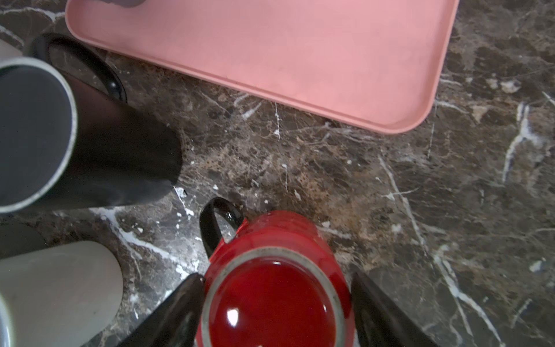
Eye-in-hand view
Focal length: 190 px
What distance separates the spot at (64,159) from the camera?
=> It's roughly 98 millimeters from the lens.
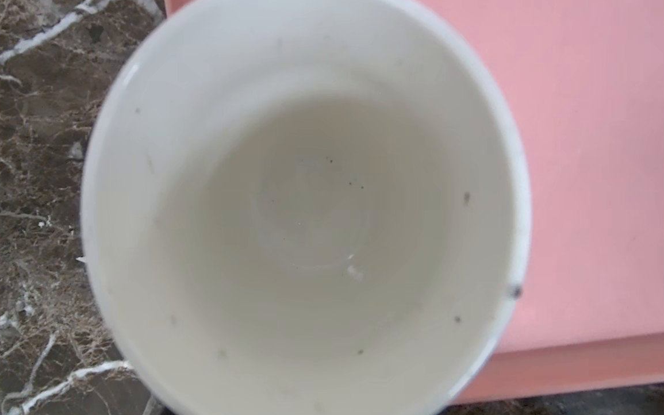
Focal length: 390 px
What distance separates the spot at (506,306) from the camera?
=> It's roughly 68 millimeters from the lens.
